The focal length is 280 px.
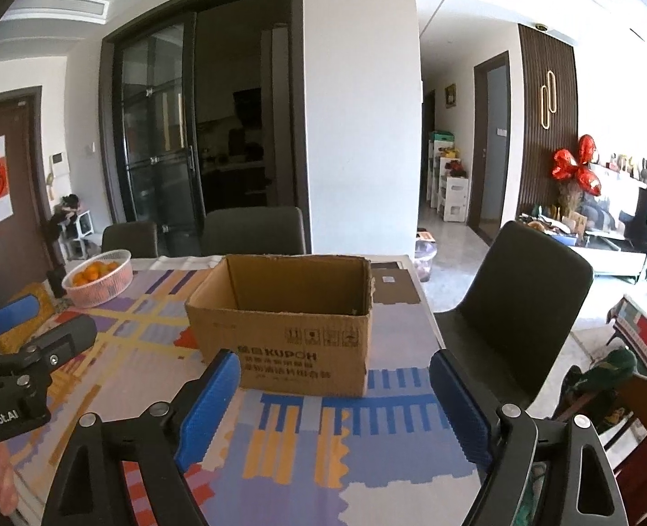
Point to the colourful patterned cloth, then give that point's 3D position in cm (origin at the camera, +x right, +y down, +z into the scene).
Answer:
(313, 452), at (-1.4, 22.8, 28.4)

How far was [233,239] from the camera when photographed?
927 millimetres

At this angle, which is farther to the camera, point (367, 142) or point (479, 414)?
point (367, 142)

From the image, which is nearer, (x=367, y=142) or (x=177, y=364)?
(x=177, y=364)

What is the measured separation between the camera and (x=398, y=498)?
21.8 centimetres

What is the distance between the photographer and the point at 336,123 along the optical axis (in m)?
1.312

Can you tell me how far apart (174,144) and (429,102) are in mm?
4298

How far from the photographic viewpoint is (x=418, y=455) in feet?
0.872

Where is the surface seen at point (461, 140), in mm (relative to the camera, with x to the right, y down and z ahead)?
(1850, -1685, 3236)

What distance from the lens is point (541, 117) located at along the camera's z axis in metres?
1.590

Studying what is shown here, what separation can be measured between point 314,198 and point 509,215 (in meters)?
1.897

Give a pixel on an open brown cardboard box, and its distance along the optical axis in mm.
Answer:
[285,338], 315 mm

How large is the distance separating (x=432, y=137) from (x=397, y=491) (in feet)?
13.950

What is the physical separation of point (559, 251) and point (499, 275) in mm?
209

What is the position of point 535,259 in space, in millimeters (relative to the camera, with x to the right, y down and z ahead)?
(549, -16, 579)

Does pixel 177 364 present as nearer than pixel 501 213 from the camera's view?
Yes

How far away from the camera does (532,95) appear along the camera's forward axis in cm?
154.8

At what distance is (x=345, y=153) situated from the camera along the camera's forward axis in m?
1.376

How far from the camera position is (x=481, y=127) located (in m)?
2.752
